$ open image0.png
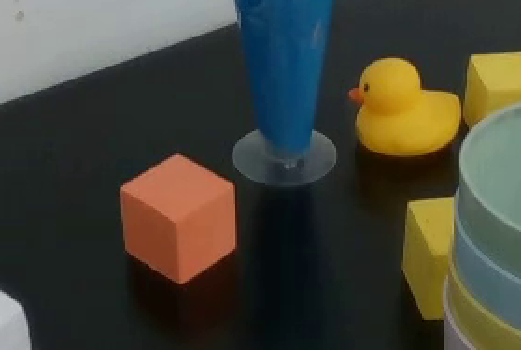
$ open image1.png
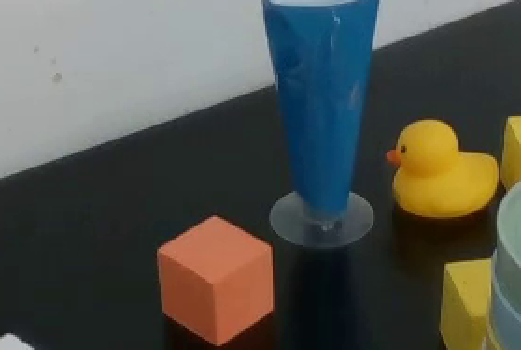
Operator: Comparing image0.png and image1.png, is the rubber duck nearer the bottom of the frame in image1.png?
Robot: Yes.
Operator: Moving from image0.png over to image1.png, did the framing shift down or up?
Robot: Up.
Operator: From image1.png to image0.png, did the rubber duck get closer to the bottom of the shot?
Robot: No.
